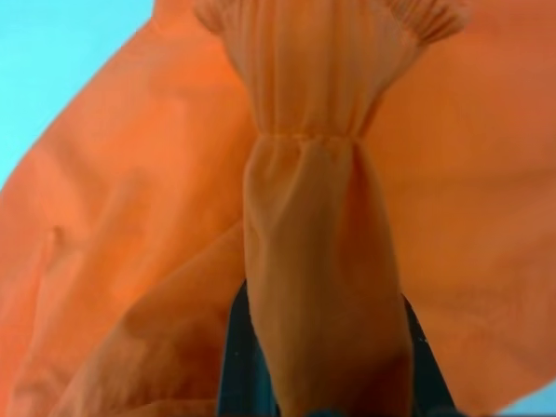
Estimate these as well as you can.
What distance separates the point at (161,405) from the camera (inches)? 3.0
What's the distance to the point at (512,163) from the camera position (inches)? 5.8
Estimate how far from the lens the point at (522,181) is. Measure in inches. 5.7
What's the range from the camera to the point at (535,110) (inches)? 5.9
